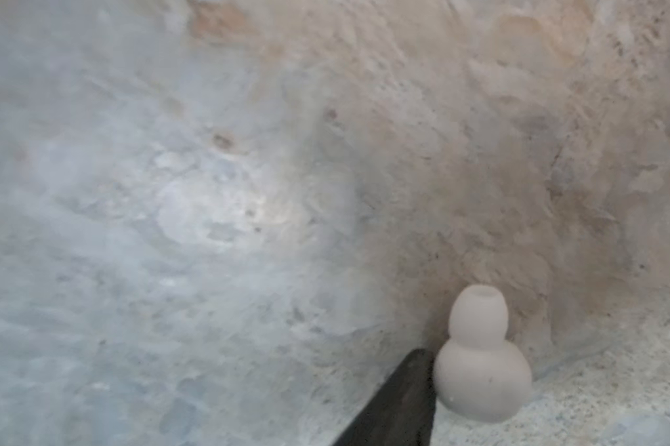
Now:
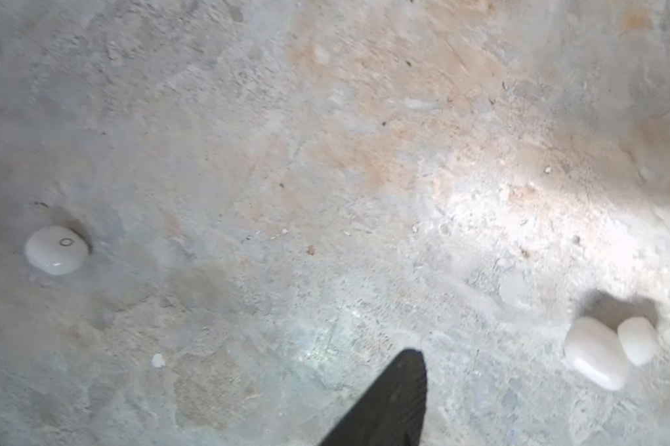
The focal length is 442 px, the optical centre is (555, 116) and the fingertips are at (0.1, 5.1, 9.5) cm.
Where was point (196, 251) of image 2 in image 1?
out of view
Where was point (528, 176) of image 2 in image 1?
out of view
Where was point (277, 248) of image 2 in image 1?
out of view
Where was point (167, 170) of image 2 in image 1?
out of view
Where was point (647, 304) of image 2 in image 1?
[444, 214]
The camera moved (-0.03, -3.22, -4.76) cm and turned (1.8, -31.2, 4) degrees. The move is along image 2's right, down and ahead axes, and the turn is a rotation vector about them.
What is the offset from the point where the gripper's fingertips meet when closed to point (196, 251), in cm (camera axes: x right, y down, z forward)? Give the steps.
In image 1: out of view, so can't triangulate
Estimated depth ≈ 18.2 cm
Right of the camera ≈ -14.8 cm
Down from the camera ≈ 5.1 cm
Offset = (right, down, depth) - fingertips = (-14.8, 5.1, 18.2) - (0.1, 5.1, 9.5) = (-14.9, 0.0, 8.7) cm
Would closing now pinch that exact spot? no
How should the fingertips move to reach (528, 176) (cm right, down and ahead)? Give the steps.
In image 1: out of view, so can't triangulate
Estimated depth ≈ 13.6 cm
Right of the camera = (x - centre x) · depth / focal length = (528 - 555) · 13.6 / 442 = -0.8 cm
Down from the camera = (y - centre y) · depth / focal length = (176 - 116) · 13.6 / 442 = 1.8 cm
Offset = (right, down, depth) - fingertips = (-0.8, 1.8, 13.6) - (0.1, 5.1, 9.5) = (-0.9, -3.3, 4.1) cm
Would closing now pinch that exact spot? no
